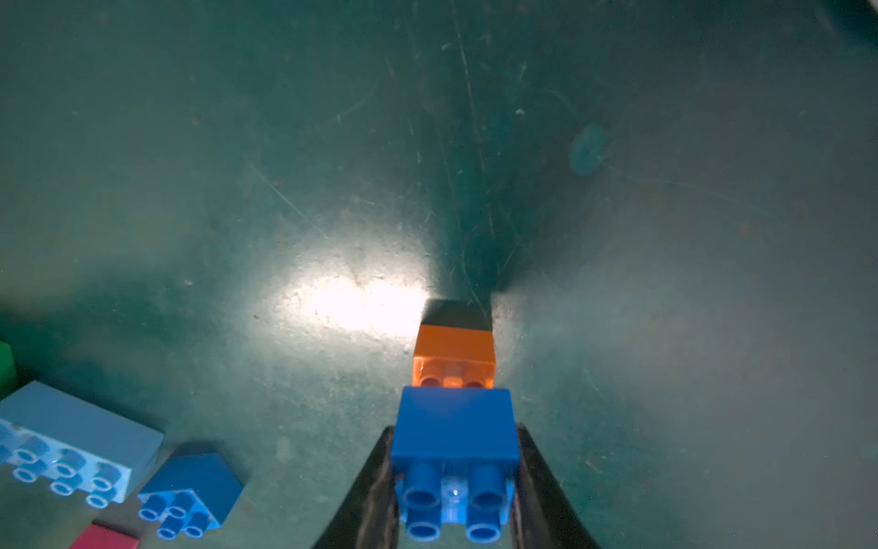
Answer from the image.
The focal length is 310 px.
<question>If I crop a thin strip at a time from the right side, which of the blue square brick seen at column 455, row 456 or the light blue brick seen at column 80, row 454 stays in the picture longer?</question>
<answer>the light blue brick</answer>
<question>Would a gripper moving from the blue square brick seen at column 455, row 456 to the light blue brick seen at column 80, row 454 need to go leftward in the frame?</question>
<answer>yes</answer>
